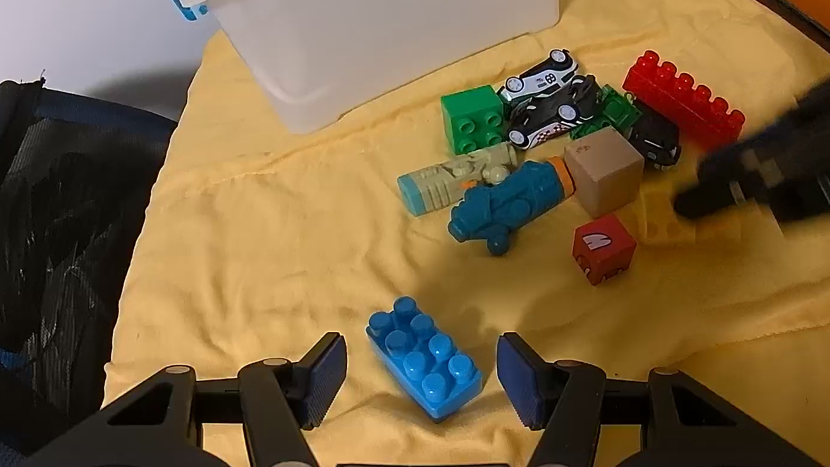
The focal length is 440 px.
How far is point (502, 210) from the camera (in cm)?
20.0
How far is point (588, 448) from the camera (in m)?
0.065
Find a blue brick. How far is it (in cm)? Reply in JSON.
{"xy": [442, 379], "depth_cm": 15.4}
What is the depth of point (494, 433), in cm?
15.1
